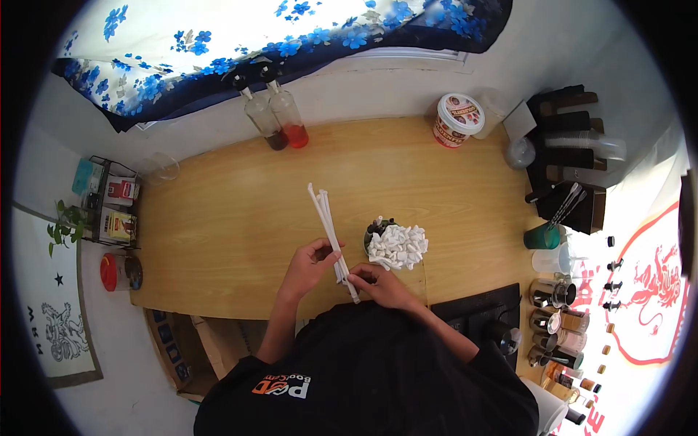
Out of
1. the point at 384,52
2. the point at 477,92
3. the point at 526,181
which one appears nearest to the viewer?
the point at 384,52

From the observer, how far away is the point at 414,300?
1.362 feet

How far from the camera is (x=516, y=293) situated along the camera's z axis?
0.513 metres

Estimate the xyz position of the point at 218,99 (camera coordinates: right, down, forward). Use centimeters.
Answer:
(-31.8, -29.6, 38.4)

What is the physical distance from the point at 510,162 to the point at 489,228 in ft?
0.851

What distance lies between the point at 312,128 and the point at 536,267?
0.838 metres

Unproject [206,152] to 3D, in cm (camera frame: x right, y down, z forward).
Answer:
(-52.1, -26.0, 62.9)

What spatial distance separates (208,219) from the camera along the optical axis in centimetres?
58.9

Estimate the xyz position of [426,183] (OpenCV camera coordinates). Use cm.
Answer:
(20.2, -12.0, 59.9)

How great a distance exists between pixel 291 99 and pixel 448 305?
0.634 meters

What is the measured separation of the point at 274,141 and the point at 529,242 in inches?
32.14

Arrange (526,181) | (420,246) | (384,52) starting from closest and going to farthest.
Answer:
(420,246) < (384,52) < (526,181)

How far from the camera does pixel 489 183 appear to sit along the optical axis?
0.592 meters

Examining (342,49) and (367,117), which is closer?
(342,49)

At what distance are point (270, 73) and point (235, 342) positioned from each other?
89.6 cm

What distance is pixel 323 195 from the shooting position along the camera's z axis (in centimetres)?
58.5

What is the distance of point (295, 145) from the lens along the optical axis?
0.616 metres

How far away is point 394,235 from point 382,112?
475 mm

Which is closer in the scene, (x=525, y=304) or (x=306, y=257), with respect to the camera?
(x=306, y=257)

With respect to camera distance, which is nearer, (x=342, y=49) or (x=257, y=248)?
(x=342, y=49)

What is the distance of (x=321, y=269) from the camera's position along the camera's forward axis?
0.409 meters

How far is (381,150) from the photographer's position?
623mm

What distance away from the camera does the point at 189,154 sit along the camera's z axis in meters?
0.612
